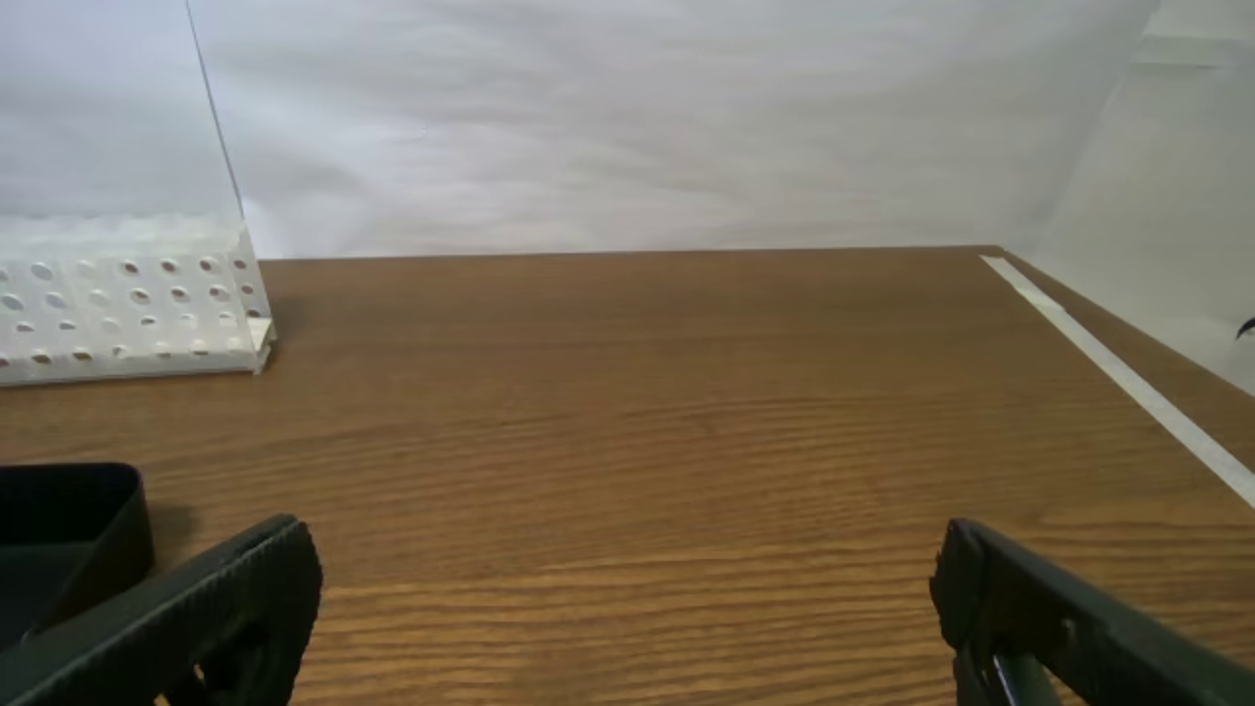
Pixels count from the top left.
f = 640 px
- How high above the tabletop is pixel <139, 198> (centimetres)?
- 6.0 centimeters
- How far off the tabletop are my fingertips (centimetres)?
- 17.3 centimeters
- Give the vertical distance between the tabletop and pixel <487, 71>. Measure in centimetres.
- 16.5 centimeters
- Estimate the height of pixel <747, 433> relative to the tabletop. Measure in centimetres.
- 0.0 centimeters
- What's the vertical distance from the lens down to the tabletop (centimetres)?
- 25.2 centimeters
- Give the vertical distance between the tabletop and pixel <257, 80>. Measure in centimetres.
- 15.4 centimeters
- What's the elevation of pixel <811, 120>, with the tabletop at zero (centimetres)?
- 12.9 centimeters
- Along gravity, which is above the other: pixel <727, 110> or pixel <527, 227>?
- pixel <727, 110>
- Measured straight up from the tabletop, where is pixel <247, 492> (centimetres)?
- 0.0 centimeters
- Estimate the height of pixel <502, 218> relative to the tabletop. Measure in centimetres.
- 3.6 centimeters
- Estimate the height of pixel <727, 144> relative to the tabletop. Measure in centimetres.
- 10.6 centimeters
